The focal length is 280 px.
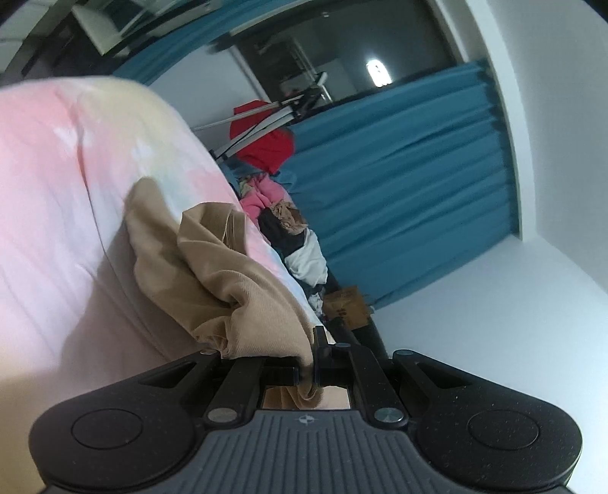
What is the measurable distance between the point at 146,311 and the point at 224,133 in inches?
58.68

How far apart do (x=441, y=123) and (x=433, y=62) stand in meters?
0.517

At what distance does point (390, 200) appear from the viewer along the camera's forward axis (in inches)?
73.46

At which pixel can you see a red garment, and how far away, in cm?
(265,144), 128.8 cm

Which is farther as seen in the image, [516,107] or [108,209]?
[516,107]

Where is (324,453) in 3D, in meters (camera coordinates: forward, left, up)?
(0.049, -0.004, -0.039)

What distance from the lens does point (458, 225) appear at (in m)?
2.009

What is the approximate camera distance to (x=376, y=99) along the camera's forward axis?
1.458m

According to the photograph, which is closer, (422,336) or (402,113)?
(402,113)

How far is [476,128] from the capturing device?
1.610 metres

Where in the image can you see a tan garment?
[213,274]

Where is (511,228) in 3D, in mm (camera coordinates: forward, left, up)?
(2089, -1880, 327)

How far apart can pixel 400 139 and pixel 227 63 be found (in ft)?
3.820

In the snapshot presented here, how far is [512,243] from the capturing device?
205.8 cm

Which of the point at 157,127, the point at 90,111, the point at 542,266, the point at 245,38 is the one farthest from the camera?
the point at 542,266

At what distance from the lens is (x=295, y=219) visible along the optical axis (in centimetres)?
151.0

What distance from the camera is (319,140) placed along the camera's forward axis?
1.569 meters

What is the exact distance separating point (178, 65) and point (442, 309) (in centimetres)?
249.1

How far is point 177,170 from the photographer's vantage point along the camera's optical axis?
487mm
